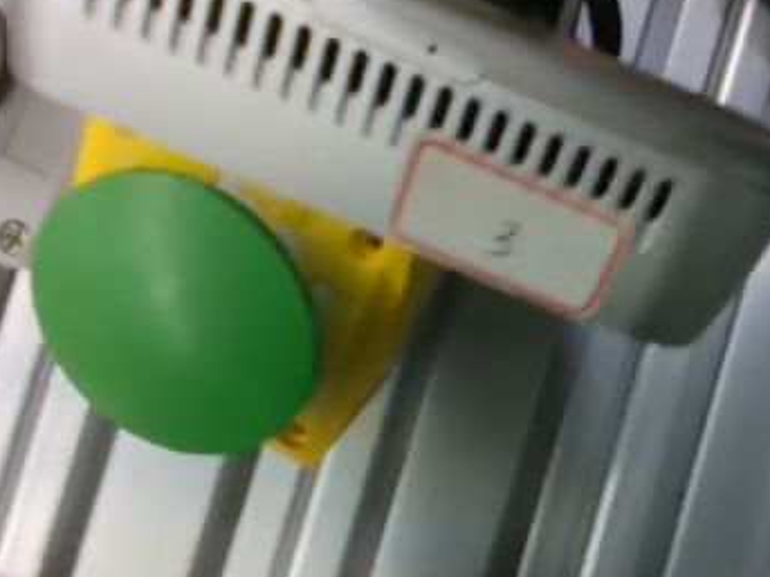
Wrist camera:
Could a parallel gripper set to 30 mm close around the green button at pixel column 169, row 290? (yes/no) No.
Estimate the camera's range to the green button at pixel column 169, row 290. In millimetres, please. Around 189 mm.
